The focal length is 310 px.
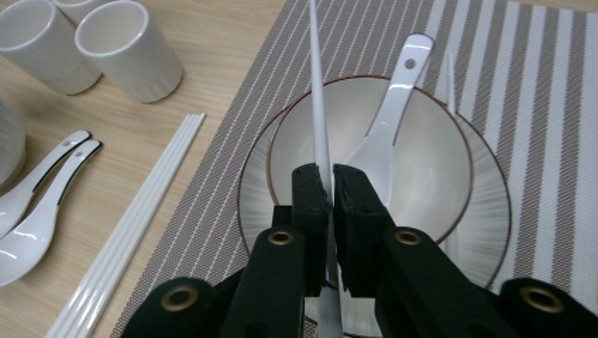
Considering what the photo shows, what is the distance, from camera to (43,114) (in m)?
0.311

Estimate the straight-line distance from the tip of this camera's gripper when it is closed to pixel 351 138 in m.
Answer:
0.124

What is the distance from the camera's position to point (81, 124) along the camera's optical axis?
30.1cm

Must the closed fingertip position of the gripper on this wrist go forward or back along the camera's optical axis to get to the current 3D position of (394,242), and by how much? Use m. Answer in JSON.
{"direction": "back", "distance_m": 0.044}

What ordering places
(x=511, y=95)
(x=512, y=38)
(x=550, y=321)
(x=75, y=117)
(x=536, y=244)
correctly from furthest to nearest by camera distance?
(x=75, y=117), (x=512, y=38), (x=511, y=95), (x=536, y=244), (x=550, y=321)

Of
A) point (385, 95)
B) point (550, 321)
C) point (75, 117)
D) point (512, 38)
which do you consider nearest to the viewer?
point (550, 321)

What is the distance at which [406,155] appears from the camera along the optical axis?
0.698ft

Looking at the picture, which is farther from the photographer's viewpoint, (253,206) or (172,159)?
(172,159)

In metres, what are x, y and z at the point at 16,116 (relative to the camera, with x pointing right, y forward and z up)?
(-0.247, 0.266, 0.046)

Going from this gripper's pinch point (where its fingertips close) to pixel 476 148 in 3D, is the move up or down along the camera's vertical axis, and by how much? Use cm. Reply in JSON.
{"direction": "up", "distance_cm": 2.1}

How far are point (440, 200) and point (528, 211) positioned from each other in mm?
92

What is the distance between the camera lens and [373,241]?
2.91 inches

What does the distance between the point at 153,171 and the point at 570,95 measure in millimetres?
361

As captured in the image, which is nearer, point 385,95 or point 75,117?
point 385,95

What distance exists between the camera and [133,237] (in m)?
0.246

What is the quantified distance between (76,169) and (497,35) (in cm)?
40.2

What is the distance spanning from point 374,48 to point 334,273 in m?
0.263

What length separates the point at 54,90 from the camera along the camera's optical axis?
30.6cm

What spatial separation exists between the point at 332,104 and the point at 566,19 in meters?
0.259

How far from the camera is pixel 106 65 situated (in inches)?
9.70

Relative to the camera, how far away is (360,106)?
0.689ft

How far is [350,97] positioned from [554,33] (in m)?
0.228

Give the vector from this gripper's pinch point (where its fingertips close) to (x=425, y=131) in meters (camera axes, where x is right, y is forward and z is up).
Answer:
(0.073, 0.084, 0.030)

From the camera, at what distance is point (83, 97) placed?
0.314 meters

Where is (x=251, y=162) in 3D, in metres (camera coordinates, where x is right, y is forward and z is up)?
(-0.035, 0.230, 0.004)

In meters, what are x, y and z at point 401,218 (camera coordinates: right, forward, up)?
(0.071, 0.211, -0.035)
